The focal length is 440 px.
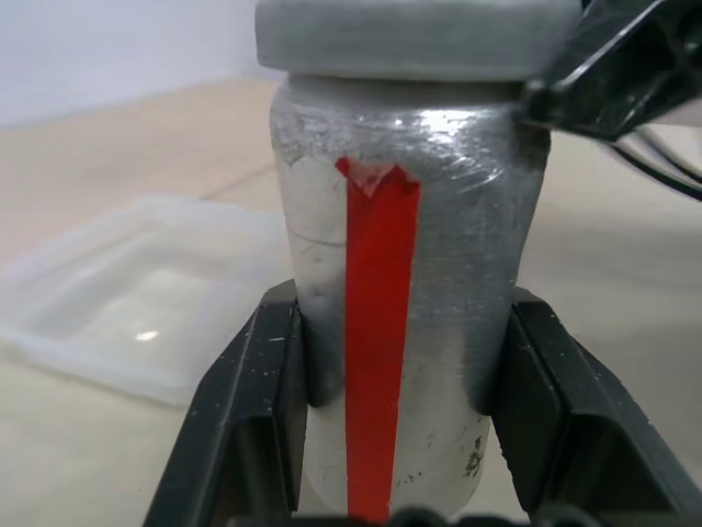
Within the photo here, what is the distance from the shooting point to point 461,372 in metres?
0.073

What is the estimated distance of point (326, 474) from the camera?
0.316 ft

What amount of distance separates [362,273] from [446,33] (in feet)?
0.109

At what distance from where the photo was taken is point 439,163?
0.057m

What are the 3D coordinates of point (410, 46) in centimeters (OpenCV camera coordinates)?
(0.8, -2.8, 5.4)

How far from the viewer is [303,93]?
63 millimetres

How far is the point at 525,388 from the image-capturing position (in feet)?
0.230

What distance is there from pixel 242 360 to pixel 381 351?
2.2 cm

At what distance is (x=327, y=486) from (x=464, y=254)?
0.067 m

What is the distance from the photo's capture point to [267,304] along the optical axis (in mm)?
82

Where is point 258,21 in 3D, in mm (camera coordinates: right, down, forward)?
(-13, -35, 61)

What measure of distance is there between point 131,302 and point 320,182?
0.211 meters

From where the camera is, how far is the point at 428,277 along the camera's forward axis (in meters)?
0.063

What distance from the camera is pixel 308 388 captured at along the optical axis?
87 millimetres

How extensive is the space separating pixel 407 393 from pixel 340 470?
31 mm

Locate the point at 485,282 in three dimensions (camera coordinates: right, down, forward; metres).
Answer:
(0.020, 0.003, 0.065)

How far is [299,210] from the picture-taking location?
0.068 m
